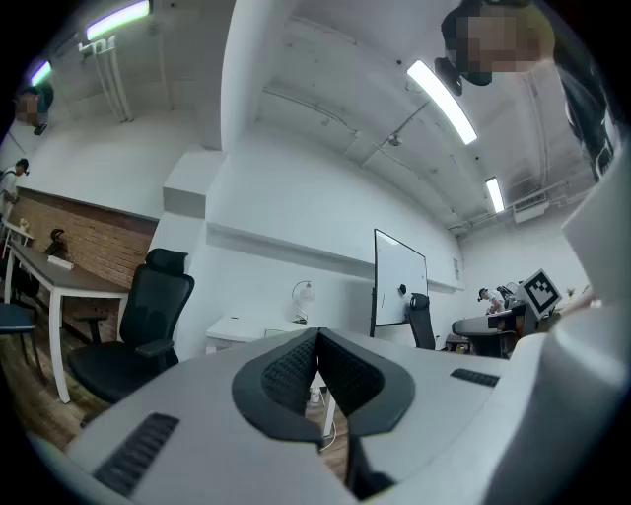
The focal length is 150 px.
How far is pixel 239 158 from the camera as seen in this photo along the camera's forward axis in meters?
1.371

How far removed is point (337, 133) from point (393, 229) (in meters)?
1.638

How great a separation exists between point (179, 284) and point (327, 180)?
6.136 ft

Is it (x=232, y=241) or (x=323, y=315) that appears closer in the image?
(x=232, y=241)

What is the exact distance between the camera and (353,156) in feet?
6.818

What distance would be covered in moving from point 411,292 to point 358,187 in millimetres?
1563

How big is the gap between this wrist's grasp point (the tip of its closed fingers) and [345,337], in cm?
2.1

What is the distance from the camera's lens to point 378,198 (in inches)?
84.68

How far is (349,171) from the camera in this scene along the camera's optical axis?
204.4 cm

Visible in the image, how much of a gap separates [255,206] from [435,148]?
275.1cm

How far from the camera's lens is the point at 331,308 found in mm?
1527

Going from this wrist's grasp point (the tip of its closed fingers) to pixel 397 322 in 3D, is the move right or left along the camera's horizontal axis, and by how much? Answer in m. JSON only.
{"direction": "right", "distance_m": 0.795}

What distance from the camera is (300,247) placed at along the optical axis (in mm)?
1470

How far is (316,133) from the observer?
1826 mm

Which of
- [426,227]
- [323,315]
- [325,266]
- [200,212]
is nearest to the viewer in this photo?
[200,212]

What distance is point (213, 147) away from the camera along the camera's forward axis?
1.087 m

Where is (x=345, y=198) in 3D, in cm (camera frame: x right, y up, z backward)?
(38.3, 68.7, -183.6)

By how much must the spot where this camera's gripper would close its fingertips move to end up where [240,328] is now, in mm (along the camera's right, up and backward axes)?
(-478, -426, -697)

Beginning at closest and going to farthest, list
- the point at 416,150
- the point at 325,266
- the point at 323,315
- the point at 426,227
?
the point at 323,315, the point at 325,266, the point at 416,150, the point at 426,227

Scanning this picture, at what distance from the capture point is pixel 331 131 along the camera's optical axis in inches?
69.50

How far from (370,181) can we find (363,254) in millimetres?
1301

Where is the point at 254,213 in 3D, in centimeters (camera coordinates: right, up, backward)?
(-56.6, 35.8, -130.2)

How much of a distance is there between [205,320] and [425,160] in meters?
3.642

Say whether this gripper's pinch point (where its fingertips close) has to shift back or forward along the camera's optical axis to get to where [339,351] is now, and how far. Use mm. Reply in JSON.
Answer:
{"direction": "back", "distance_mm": 27}

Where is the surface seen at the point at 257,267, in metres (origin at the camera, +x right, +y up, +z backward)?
(-0.543, -0.148, -1.337)

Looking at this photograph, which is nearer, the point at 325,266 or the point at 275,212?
the point at 275,212

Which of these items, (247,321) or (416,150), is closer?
(247,321)
